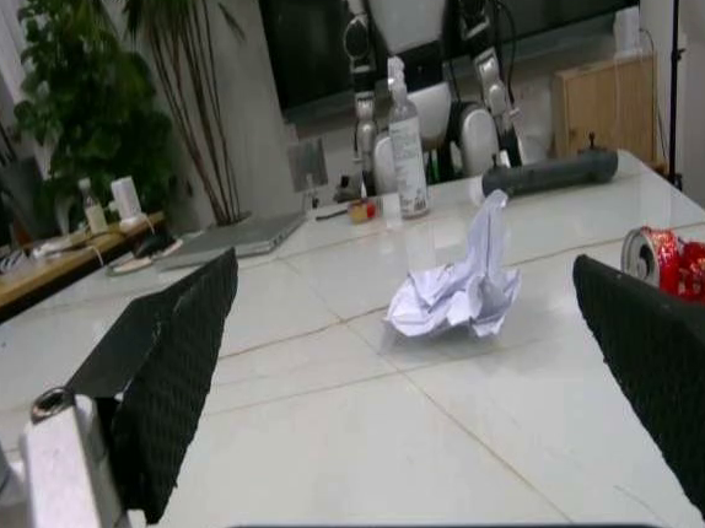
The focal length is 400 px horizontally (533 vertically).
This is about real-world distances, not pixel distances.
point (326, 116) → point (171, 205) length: 1.461 m
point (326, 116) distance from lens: 2.619 m
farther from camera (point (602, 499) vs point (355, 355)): point (355, 355)
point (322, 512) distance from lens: 0.271 m
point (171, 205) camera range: 3.219 m
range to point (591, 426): 0.266 m
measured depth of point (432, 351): 0.386 m
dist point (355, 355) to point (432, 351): 0.082 m
